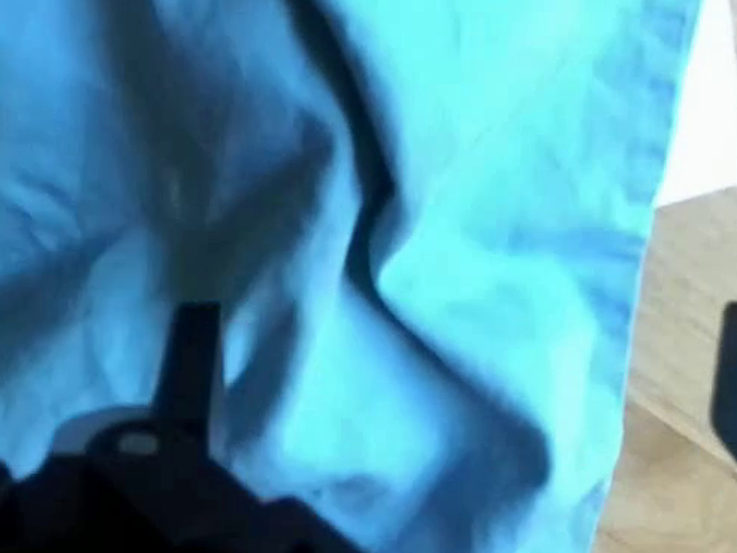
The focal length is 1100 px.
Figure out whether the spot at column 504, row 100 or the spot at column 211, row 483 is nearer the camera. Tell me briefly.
Going with the spot at column 211, row 483.
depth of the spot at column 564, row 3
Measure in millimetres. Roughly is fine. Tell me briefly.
It's about 218 millimetres away.
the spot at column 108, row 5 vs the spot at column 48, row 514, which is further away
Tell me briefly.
The spot at column 108, row 5 is further away.
